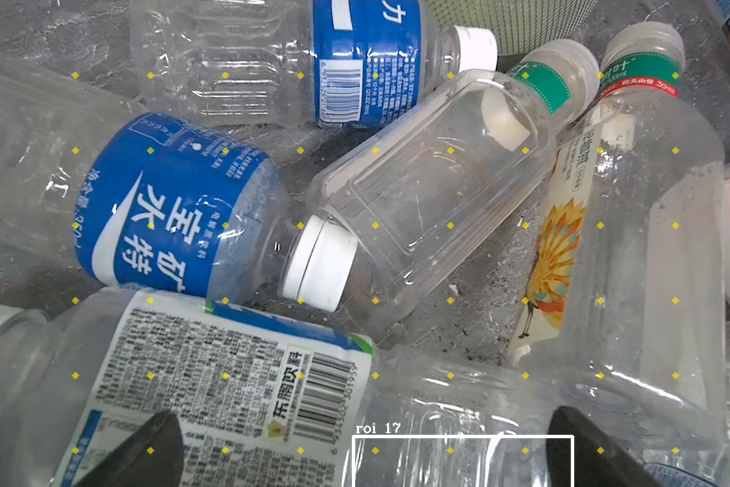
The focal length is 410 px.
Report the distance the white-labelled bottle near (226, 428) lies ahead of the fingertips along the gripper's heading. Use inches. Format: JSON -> {"answer_in": 0.4}
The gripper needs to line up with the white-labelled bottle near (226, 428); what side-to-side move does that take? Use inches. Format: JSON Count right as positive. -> {"right_in": -1.4}
